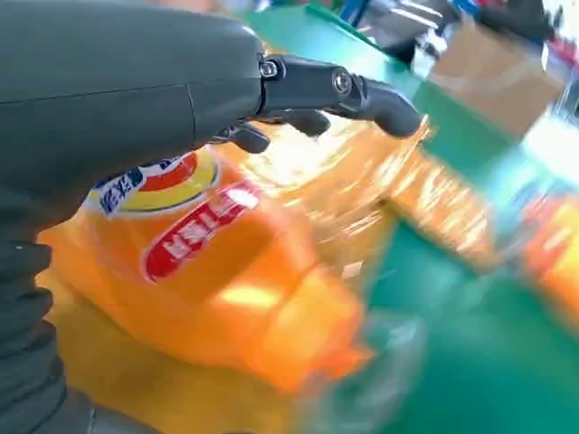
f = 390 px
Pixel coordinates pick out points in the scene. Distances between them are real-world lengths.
Could you work out the distance between point (478, 252) and point (535, 182)? Tell me briefly. About 0.275 m.
So how far away from us is point (563, 270) in this picture? Tell me briefly. 0.322 m from the camera.
How far away does point (502, 268) sit from the point where this was shot? Answer in a sentence. The depth is 0.346 m.
Would point (426, 80) be more than 2 m from the camera in this shot? Yes or no? No
Point (426, 80) and point (563, 270): distance? Tell me briefly. approx 0.481 m
Quick check: how far is point (431, 110) from point (502, 268)? Tell me briefly. About 0.318 m apart.
What depth does the camera see point (431, 110) at? Tell me briefly. 0.583 m, roughly.
which one closer to camera, point (530, 48) or point (535, 182)? Answer in a sentence. Point (535, 182) is the nearer one.
